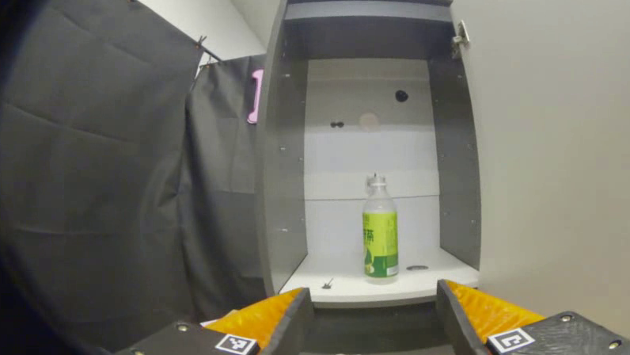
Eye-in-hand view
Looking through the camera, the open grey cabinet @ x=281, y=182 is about 0.446 m away.
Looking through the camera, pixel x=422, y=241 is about 0.595 m away.
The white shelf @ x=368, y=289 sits 0.375 m from the camera.
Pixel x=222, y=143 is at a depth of 1.059 m.
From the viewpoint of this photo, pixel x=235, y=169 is 1.029 m away.
